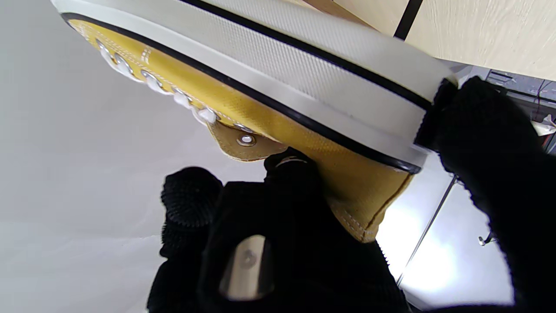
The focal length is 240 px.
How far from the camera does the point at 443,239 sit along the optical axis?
2.439 meters

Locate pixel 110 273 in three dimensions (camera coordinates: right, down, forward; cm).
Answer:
(-29.4, 20.2, 39.8)

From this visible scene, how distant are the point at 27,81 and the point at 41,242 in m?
0.210

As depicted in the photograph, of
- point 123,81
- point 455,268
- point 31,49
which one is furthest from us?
point 455,268

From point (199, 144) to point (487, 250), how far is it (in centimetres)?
299.7

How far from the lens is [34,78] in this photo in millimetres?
262

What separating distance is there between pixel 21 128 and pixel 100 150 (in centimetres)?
8.0

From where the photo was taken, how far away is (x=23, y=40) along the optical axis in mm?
248

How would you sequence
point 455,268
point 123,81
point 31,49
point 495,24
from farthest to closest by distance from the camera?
point 455,268 > point 495,24 > point 123,81 > point 31,49

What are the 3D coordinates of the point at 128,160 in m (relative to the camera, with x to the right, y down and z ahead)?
(-0.237, 0.009, 0.360)

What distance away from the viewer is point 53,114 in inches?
11.08

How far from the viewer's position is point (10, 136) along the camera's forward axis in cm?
26.1

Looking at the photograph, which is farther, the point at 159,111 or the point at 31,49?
the point at 159,111

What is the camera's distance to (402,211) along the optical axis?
2.555 metres

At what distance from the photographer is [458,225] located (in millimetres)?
2375

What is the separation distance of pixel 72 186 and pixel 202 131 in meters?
0.199

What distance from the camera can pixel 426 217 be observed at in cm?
247.2

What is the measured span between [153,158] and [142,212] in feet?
0.324

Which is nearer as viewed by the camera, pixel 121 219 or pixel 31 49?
pixel 31 49

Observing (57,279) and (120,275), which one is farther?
(120,275)

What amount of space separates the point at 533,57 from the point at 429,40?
0.628 ft

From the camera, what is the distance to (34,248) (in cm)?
30.8

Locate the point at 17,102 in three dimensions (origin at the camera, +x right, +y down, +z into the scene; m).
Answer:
(-0.296, -0.058, 0.258)
